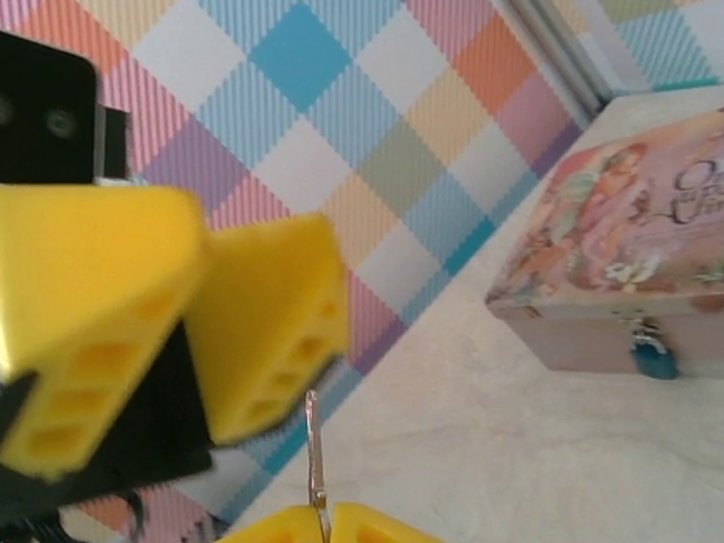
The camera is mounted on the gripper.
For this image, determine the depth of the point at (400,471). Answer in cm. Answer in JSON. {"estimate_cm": 55.0}
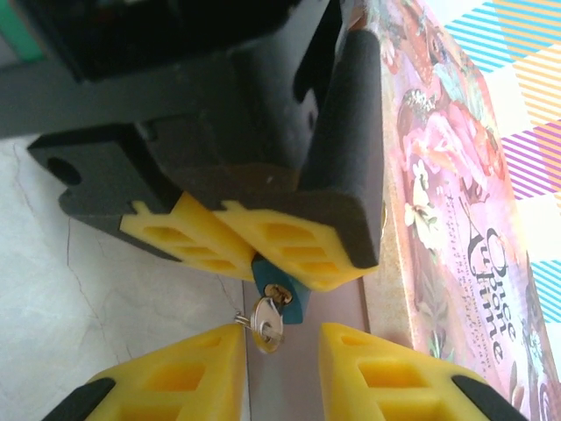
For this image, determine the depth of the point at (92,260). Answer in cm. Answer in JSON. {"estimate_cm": 12.5}
